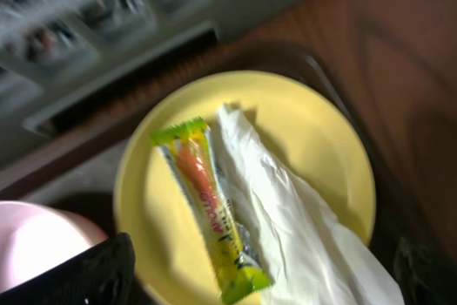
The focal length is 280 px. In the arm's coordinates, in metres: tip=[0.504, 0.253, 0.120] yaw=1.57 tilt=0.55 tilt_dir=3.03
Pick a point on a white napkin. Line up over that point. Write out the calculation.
White napkin: at (332, 279)
Where the gripper would land: (251, 221)
Error right in the image ≈ 0.053 m
Error up in the image ≈ -0.035 m
Image right, in the arm's axes = (cos(yaw), sin(yaw)) = (cos(1.57), sin(1.57)) = (0.001, 1.000)
Image up, in the arm's axes = (-sin(yaw), cos(yaw)) = (-1.000, 0.001)
Move = error right · image right + error up · image up = 0.053 · (0.001, 1.000) + (-0.035) · (-1.000, 0.001) = (0.035, 0.053) m
Goal = tip + move = (0.504, 0.253) + (0.035, 0.053) = (0.539, 0.306) m
Length of the move = √(0.035² + 0.053²) = 0.064 m
Lined up to begin with (within 0.02 m)? 0.064 ≥ 0.02, so no
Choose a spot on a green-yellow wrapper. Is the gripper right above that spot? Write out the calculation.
Green-yellow wrapper: at (183, 142)
Where the gripper would land: (251, 221)
Error right in the image ≈ -0.051 m
Error up in the image ≈ 0.057 m
Image right, in the arm's axes = (cos(yaw), sin(yaw)) = (cos(1.57), sin(1.57)) = (0.001, 1.000)
Image up, in the arm's axes = (-sin(yaw), cos(yaw)) = (-1.000, 0.001)
Move = error right · image right + error up · image up = -0.051 · (0.001, 1.000) + 0.057 · (-1.000, 0.001) = (-0.057, -0.051) m
Goal = tip + move = (0.504, 0.253) + (-0.057, -0.051) = (0.447, 0.202) m
Length of the move = √((-0.057)² + (-0.051)²) = 0.076 m
Lined up (within 0.02 m)? 0.076 ≥ 0.02, so no
